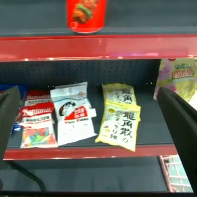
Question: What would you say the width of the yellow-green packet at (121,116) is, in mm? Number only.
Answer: 125

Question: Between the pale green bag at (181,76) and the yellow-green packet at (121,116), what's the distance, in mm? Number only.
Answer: 265

